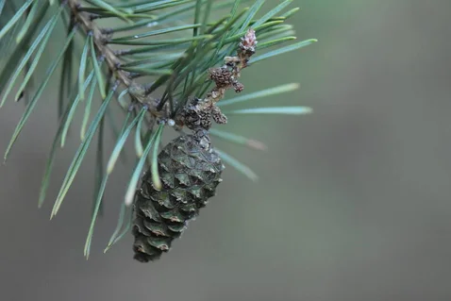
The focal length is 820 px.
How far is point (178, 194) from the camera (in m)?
0.248
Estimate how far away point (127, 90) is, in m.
0.253
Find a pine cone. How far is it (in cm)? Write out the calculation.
Location: (175, 193)
Edge pixels: (137, 259), (208, 135)
Apparent size = sqrt((208 - 137)**2 + (259 - 135)**2) = 143 px
Physical size ~ 4.4 cm
Distance from the camera = focal length * physical size / apparent size = 820 * 4.4 / 143 = 25.2 cm
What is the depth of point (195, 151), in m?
0.251
